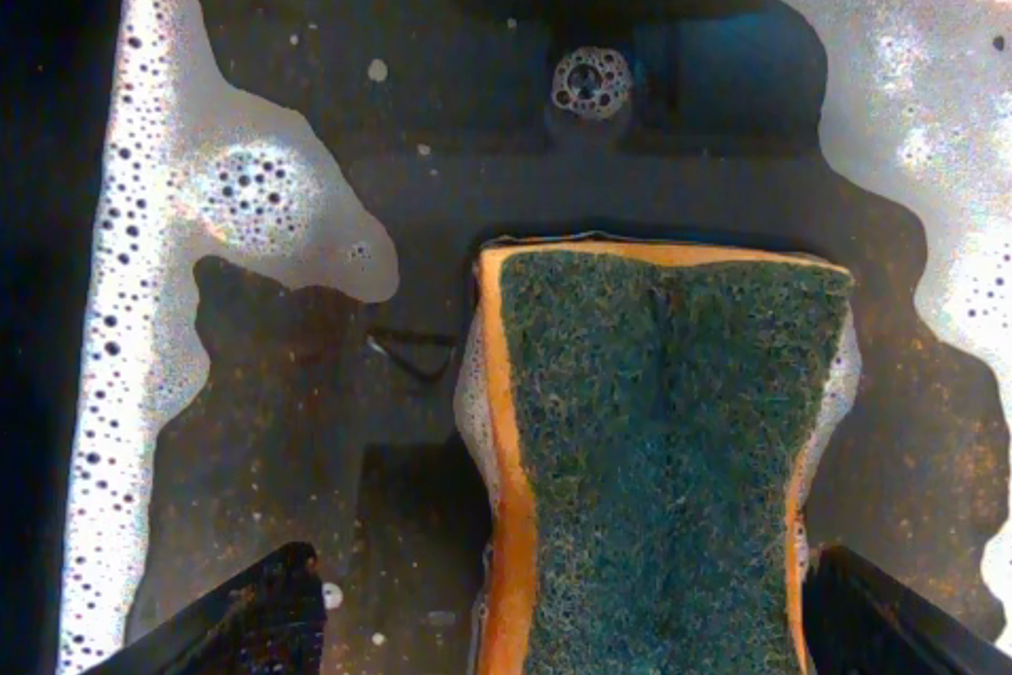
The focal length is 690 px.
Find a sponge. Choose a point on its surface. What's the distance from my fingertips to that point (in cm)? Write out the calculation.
Where the fingertips would meet: pixel (559, 584), depth: about 9.5 cm
Sponge: pixel (661, 345), depth: about 9.4 cm
Forward = object depth - fingertip depth = 9.4 - 9.5 = -0.1 cm
Right of the fingertips: about 1.4 cm
Down from the fingertips: about -3.3 cm
Straight-line distance = sqrt(forward^2 + right^2 + down^2) = sqrt((-0.1)^2 + 1.4^2 + (-3.3)^2) = 3.6 cm
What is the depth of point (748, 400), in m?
0.093
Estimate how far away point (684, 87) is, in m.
0.117
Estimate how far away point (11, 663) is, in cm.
10.7
